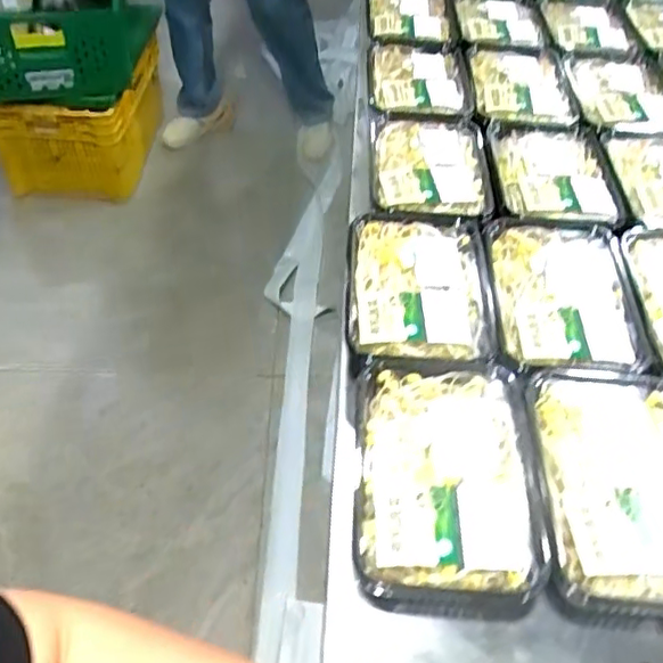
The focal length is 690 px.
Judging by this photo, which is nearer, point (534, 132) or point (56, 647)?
point (56, 647)

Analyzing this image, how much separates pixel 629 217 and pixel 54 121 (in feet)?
4.843

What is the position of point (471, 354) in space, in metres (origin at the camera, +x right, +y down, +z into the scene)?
(0.110, 0.018, 0.545)

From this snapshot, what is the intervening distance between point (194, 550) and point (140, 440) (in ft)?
0.889

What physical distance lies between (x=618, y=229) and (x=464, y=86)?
0.283 metres

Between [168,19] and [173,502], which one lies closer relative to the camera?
[173,502]

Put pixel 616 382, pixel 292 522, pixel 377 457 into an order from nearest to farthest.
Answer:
1. pixel 377 457
2. pixel 616 382
3. pixel 292 522

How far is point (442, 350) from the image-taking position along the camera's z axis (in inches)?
21.53

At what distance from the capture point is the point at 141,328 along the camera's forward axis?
5.482 ft

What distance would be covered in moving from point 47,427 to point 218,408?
0.370 m

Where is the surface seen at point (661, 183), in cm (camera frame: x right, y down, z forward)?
(33.4, -14.9, 69.6)

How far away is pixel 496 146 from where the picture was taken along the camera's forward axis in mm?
745

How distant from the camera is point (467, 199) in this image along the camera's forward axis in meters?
0.673

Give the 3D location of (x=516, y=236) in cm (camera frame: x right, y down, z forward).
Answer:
(17.4, -8.9, 64.5)

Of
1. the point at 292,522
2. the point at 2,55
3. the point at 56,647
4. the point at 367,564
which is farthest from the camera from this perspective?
the point at 2,55

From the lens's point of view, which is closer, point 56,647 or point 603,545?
point 56,647

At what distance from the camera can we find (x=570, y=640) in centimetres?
45.8

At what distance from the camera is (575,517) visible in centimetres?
44.9

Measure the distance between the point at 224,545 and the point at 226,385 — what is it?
367mm

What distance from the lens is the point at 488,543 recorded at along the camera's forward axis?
0.431m

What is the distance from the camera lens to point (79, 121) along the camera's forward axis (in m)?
1.686

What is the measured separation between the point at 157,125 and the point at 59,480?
1247 mm

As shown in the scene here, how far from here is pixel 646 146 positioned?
0.747 meters
